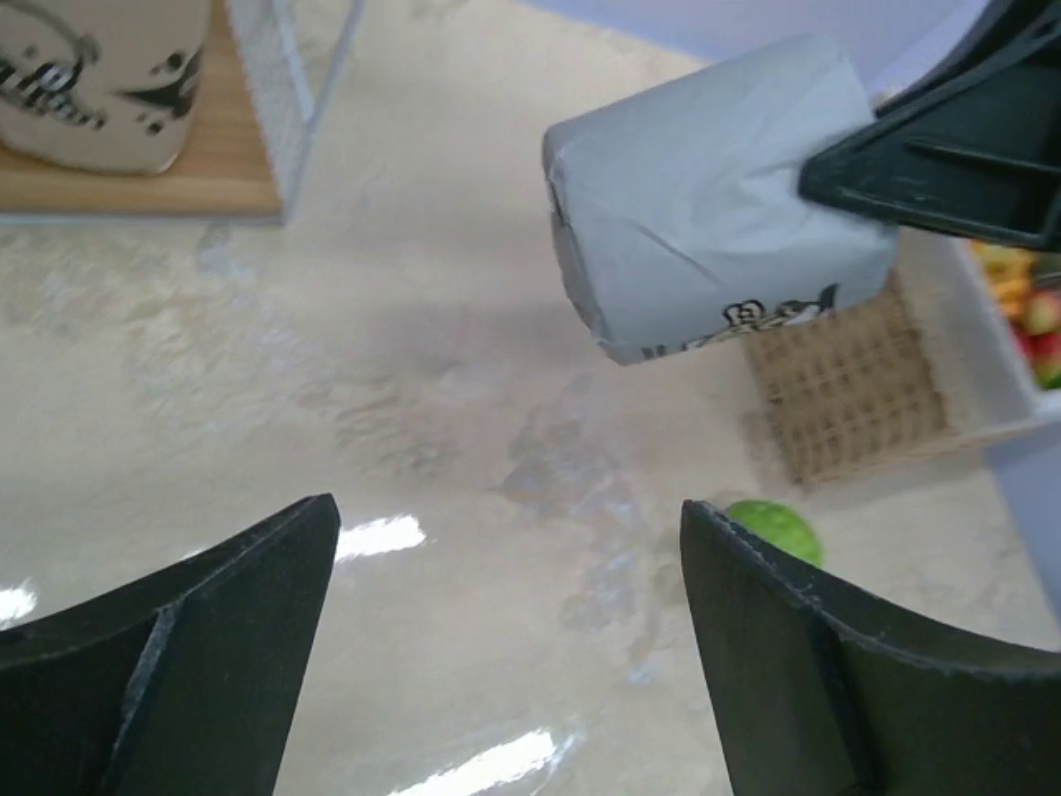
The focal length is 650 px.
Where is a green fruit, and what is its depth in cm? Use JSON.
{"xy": [775, 523], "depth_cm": 41.5}
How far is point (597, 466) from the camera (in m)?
0.43
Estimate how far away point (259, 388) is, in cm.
33.9
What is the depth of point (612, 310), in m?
0.25
